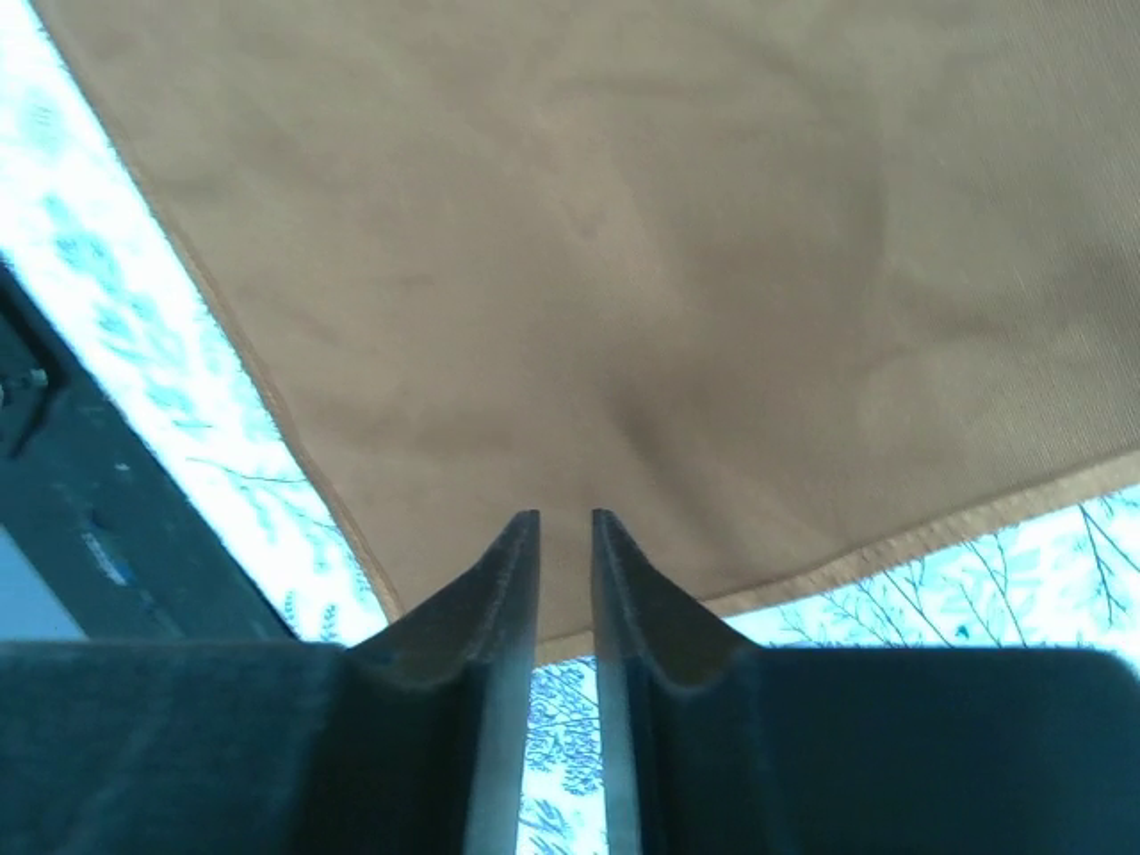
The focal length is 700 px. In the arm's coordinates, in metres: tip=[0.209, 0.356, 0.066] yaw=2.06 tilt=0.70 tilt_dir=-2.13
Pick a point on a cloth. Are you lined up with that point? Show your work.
Cloth: at (761, 276)
Spot straight below the gripper: (639, 456)
Error right in the picture ≈ 0.030 m
Error up in the picture ≈ 0.050 m
Picture right, in the arm's axes = (cos(yaw), sin(yaw)) = (cos(2.06), sin(2.06)) = (-0.470, 0.883)
Picture up, in the arm's axes = (-sin(yaw), cos(yaw)) = (-0.883, -0.470)
Move = error right * picture right + error up * picture up = 0.030 * (-0.470, 0.883) + 0.050 * (-0.883, -0.470) = (-0.058, 0.003) m
New position = tip + move = (0.209, 0.356) + (-0.058, 0.003) = (0.151, 0.359) m
Distance to move = sqrt((-0.058)^2 + 0.003^2) = 0.058 m
Lined up (within 0.02 m)? 0.058 >= 0.02, so no
